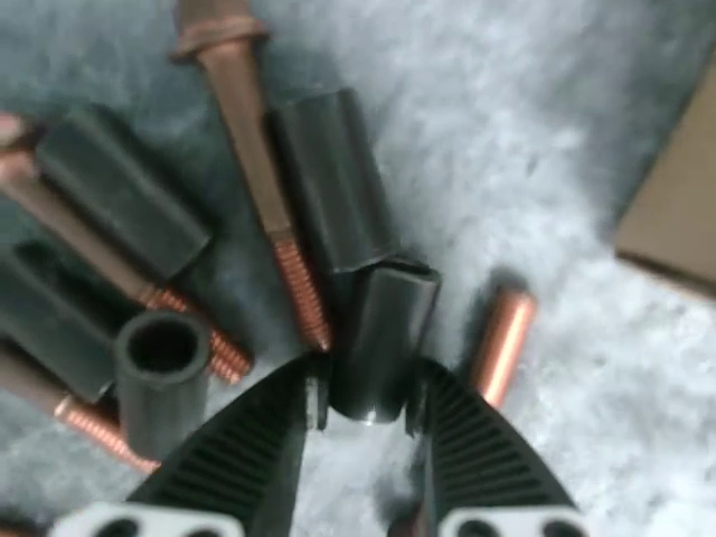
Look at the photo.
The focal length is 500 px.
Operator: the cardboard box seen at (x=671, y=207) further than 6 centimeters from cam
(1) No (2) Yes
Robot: 2
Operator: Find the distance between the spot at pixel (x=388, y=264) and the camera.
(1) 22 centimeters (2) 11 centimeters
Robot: 2
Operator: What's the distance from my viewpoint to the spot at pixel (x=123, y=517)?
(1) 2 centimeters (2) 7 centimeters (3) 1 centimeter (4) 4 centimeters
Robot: 2
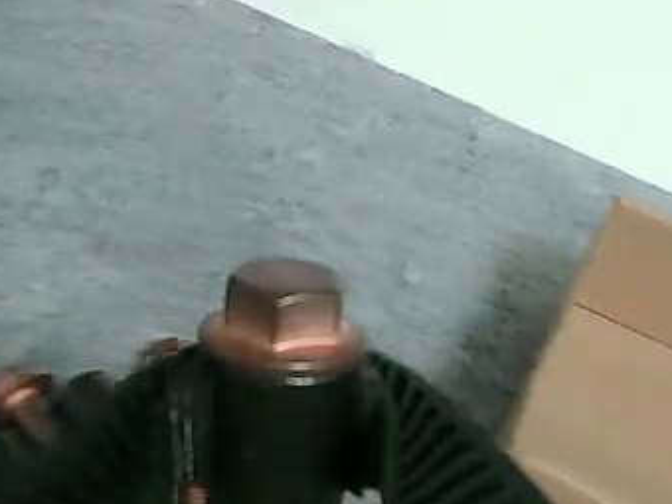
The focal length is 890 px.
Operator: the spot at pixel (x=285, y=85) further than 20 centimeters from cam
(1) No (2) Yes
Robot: 2
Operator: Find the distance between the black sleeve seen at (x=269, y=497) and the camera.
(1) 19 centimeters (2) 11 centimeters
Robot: 2
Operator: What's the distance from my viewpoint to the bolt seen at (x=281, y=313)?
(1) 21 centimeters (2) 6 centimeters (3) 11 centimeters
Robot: 3
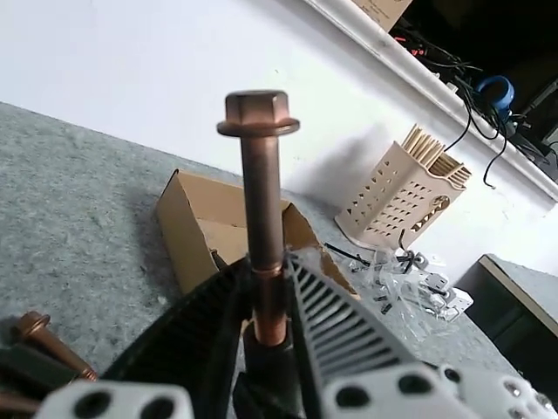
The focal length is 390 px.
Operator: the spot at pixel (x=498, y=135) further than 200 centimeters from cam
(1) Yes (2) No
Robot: 2
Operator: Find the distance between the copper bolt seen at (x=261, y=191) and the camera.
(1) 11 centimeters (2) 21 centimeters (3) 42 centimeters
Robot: 1
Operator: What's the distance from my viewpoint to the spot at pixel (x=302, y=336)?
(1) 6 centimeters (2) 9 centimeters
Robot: 2
